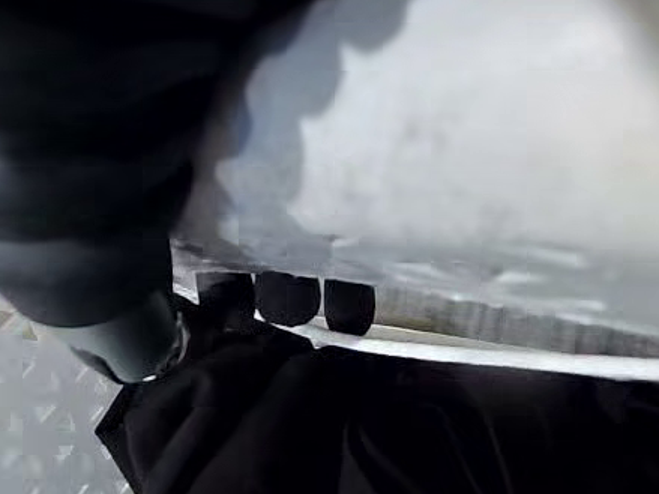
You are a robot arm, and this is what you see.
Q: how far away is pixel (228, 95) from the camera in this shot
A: 61 mm
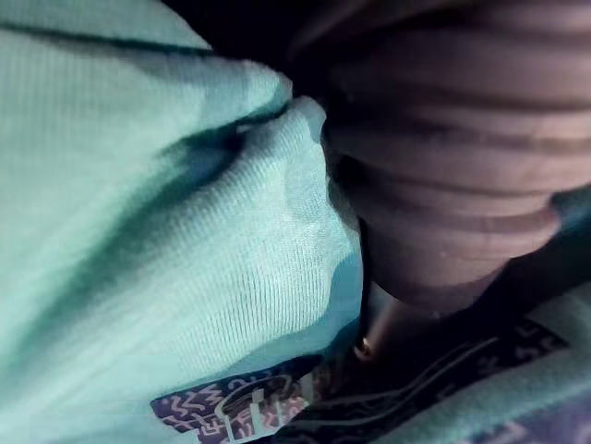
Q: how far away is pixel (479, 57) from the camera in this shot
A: 56 mm
